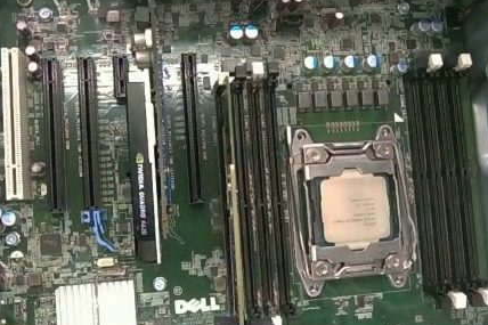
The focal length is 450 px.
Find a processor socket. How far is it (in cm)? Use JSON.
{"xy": [351, 226], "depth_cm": 27.6}
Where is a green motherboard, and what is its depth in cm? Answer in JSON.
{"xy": [369, 321], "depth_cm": 28.0}
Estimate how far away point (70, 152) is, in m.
0.266
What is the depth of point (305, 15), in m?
0.290
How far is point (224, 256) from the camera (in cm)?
27.3
